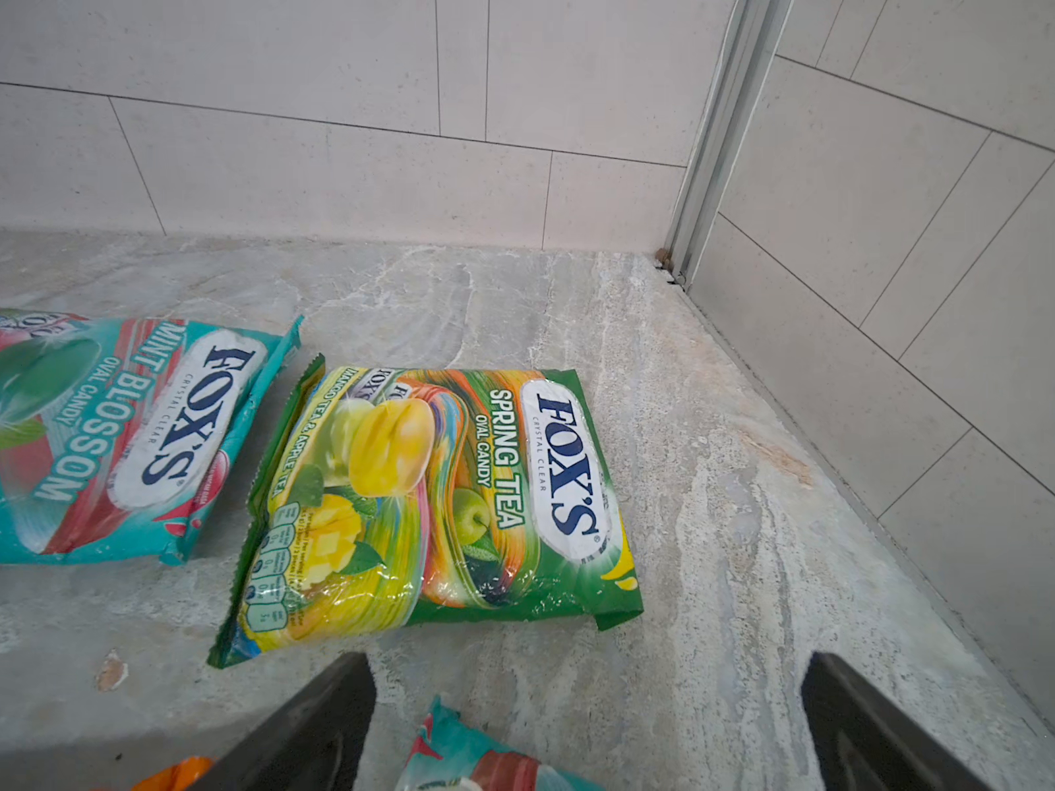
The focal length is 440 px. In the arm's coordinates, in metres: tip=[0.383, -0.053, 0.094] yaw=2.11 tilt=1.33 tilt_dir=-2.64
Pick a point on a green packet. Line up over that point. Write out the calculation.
Green packet: at (436, 506)
Spot straight below the gripper: (544, 770)
Error right in the picture ≈ -0.048 m
Error up in the picture ≈ 0.074 m
Picture right, in the arm's axes = (cos(yaw), sin(yaw)) = (cos(2.11), sin(2.11)) = (-0.513, 0.858)
Picture up, in the arm's axes = (-sin(yaw), cos(yaw)) = (-0.858, -0.513)
Move = error right × picture right + error up × picture up = -0.048 × (-0.513, 0.858) + 0.074 × (-0.858, -0.513) = (-0.039, -0.079) m
Target = tip + move = (0.383, -0.053) + (-0.039, -0.079) = (0.344, -0.132) m
Length of the move = √((-0.039)² + (-0.079)²) = 0.088 m
Lined up before moving (within 0.02 m)? 0.088 ≥ 0.02, so no
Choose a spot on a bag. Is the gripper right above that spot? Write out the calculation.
Bag: at (115, 407)
Spot straight below the gripper: (544, 770)
Error right in the picture ≈ -0.187 m
Error up in the picture ≈ 0.108 m
Picture right, in the arm's axes = (cos(yaw), sin(yaw)) = (cos(2.11), sin(2.11)) = (-0.513, 0.858)
Picture up, in the arm's axes = (-sin(yaw), cos(yaw)) = (-0.858, -0.513)
Move = error right × picture right + error up × picture up = -0.187 × (-0.513, 0.858) + 0.108 × (-0.858, -0.513) = (0.003, -0.216) m
Target = tip + move = (0.383, -0.053) + (0.003, -0.216) = (0.386, -0.269) m
Length of the move = √(0.003² + (-0.216)²) = 0.216 m
Lined up (within 0.02 m)? 0.216 ≥ 0.02, so no
